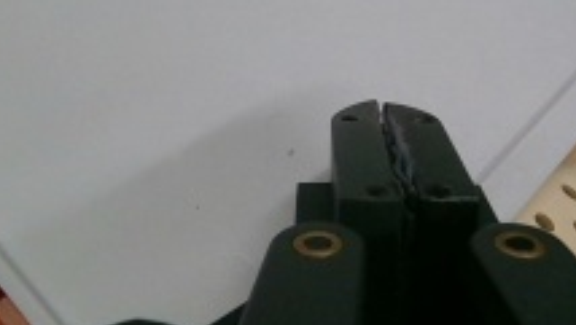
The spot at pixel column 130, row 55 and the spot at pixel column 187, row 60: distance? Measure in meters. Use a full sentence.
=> The spot at pixel column 130, row 55 and the spot at pixel column 187, row 60 are 0.011 meters apart.
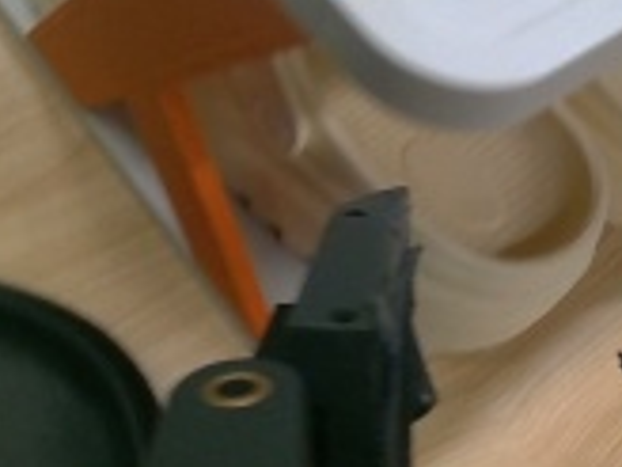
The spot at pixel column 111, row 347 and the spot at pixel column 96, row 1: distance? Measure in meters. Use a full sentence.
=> The spot at pixel column 111, row 347 and the spot at pixel column 96, row 1 are 0.101 meters apart.
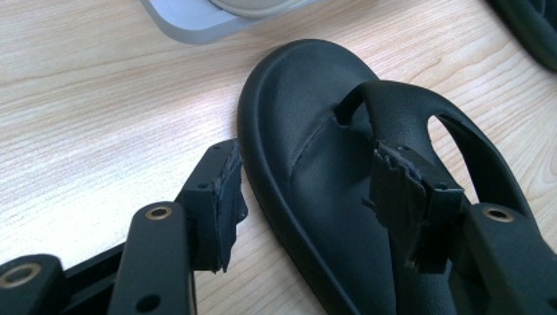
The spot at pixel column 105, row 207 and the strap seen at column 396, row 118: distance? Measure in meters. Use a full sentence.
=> The spot at pixel column 105, row 207 and the strap seen at column 396, row 118 are 0.145 meters apart.
